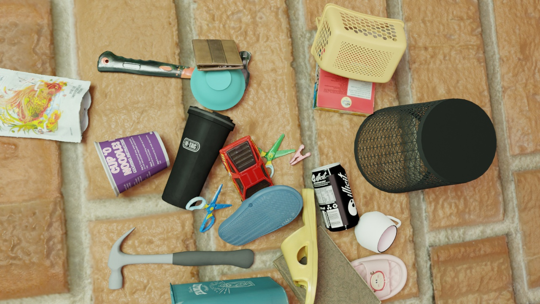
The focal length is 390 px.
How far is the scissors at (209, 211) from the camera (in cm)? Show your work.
Opposite edges: (185, 207), (222, 185)
True span across the view ≈ 9.4 cm
Span in the image = √((222 − 185)² + (207 − 185)²) = 43 px
Distance from the camera = focal length × true span ÷ span in the image = 390 × 9.4 ÷ 43 = 85.3 cm
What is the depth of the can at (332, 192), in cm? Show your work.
Opposite edges: (325, 165), (344, 229)
True span across the view ≈ 15.4 cm
Span in the image = √((344 − 325)² + (229 − 165)²) = 67 px
Distance from the camera = focal length × true span ÷ span in the image = 390 × 15.4 ÷ 67 = 89.6 cm
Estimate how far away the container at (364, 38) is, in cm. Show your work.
Opposite edges: (315, 33), (403, 54)
True span across the view ≈ 20.2 cm
Span in the image = √((403 − 315)² + (54 − 33)²) = 90 px
Distance from the camera = focal length × true span ÷ span in the image = 390 × 20.2 ÷ 90 = 87.5 cm
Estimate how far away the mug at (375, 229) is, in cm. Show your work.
Opposite edges: (355, 226), (392, 242)
True span across the view ≈ 9.7 cm
Span in the image = √((392 − 355)² + (242 − 226)²) = 40 px
Distance from the camera = focal length × true span ÷ span in the image = 390 × 9.7 ÷ 40 = 94.6 cm
